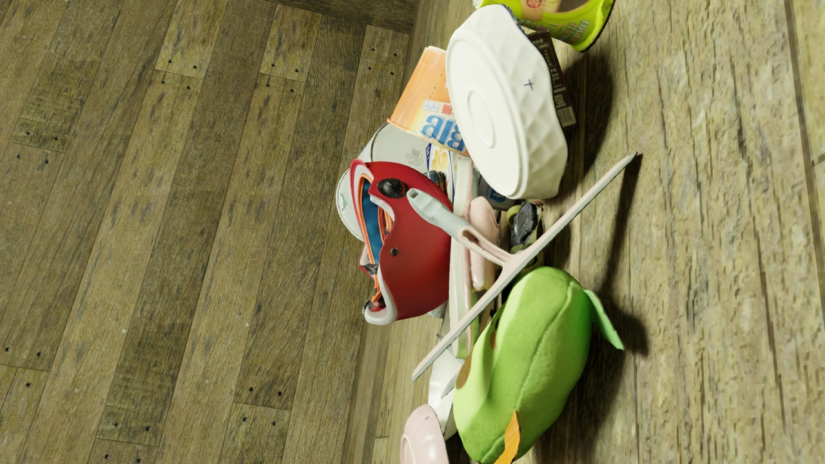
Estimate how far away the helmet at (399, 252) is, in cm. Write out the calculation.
Opposite edges: (396, 162), (413, 317)
Physical size across the line of sight ≈ 21.6 cm
Size in pixels = √((413 − 396)² + (317 − 162)²) = 156 px
Focal length ≈ 590 px
Distance = focal length × physical size ÷ size in pixels = 590 × 21.6 ÷ 156 = 81.7 cm
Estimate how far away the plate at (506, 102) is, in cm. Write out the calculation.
Opposite edges: (481, 7), (527, 199)
Physical size across the line of sight ≈ 20.4 cm
Size in pixels = √((527 − 481)² + (199 − 7)²) = 197 px
Distance = focal length × physical size ÷ size in pixels = 590 × 20.4 ÷ 197 = 61.1 cm
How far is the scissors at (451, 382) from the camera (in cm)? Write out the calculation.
Opposite edges: (488, 306), (444, 397)
Physical size across the line of sight ≈ 12.1 cm
Size in pixels = √((488 − 444)² + (397 − 306)²) = 101 px
Distance = focal length × physical size ÷ size in pixels = 590 × 12.1 ÷ 101 = 70.7 cm
